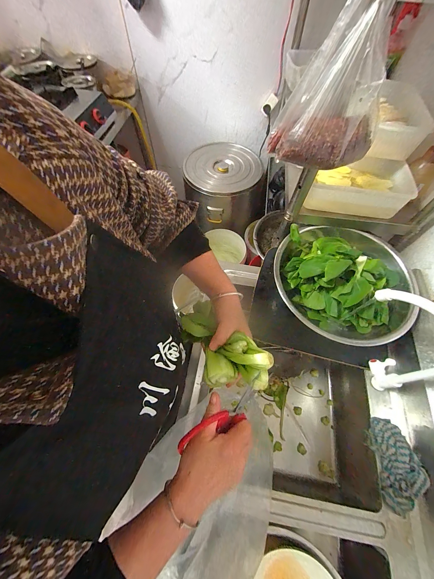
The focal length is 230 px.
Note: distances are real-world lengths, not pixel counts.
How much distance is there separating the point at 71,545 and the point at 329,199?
764mm

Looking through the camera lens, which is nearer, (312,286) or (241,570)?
(241,570)

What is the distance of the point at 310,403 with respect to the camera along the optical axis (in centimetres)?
75.9

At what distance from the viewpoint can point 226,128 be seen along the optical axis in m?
1.38

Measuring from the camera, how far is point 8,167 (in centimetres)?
16.0

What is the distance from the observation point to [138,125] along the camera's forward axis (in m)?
1.28

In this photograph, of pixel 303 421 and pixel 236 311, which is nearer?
pixel 236 311

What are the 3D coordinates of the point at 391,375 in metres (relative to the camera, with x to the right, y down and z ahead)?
(0.444, 0.218, 0.573)

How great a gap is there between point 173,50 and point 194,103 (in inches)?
9.32

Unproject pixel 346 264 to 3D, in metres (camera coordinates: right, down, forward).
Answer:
(0.339, -0.064, 0.588)

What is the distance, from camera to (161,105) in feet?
4.37

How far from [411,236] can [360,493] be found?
73.1cm

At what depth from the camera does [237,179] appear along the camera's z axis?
1.30 metres

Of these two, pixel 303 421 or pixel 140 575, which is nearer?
pixel 140 575

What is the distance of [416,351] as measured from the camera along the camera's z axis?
1.872ft

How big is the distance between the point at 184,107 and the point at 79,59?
54.0 cm

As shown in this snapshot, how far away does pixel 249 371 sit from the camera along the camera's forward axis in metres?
0.32

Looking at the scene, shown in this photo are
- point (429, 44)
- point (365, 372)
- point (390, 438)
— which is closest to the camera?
point (390, 438)

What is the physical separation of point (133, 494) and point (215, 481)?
0.24 m

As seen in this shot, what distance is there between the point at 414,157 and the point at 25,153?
2.852 feet

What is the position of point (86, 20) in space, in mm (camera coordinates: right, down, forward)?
(-627, -1297, 1086)

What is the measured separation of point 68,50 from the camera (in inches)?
45.50

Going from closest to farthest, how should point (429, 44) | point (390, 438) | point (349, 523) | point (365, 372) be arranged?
point (349, 523) → point (390, 438) → point (365, 372) → point (429, 44)
